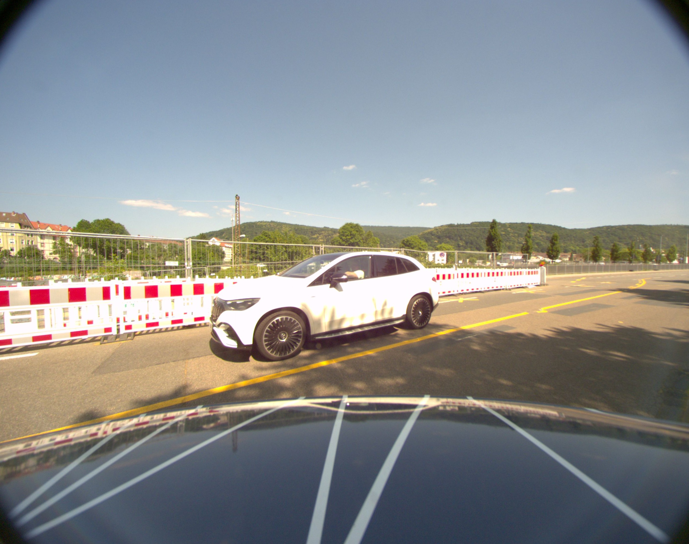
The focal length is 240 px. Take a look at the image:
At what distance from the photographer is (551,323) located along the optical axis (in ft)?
21.1

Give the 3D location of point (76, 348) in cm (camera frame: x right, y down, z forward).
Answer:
(-485, 133, 436)

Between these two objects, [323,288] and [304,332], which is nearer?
[304,332]

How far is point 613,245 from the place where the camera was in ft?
140

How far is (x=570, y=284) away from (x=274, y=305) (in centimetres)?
2131

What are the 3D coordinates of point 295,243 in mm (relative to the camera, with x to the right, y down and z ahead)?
(-5017, -3138, 24117)

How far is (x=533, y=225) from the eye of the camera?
29.1m

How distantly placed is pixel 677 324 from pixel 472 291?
5626 millimetres

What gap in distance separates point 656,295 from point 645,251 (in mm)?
58919

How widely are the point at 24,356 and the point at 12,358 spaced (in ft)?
0.42

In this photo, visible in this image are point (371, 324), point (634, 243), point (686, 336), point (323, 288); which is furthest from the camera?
point (634, 243)

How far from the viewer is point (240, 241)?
30.6 meters

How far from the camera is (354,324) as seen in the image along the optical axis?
4202 mm

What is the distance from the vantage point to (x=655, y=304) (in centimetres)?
933

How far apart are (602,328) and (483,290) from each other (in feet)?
18.2

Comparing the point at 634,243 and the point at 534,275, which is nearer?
the point at 534,275

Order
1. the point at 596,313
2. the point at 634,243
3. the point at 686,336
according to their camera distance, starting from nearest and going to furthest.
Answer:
the point at 686,336 < the point at 596,313 < the point at 634,243

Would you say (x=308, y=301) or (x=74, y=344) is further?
(x=74, y=344)

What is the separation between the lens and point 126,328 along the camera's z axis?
16.4 ft

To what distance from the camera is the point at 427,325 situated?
5225 millimetres

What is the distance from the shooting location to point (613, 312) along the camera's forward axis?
790 centimetres

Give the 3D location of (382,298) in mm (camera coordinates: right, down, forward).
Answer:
(681, 449, 4528)

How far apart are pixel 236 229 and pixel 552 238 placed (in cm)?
4214
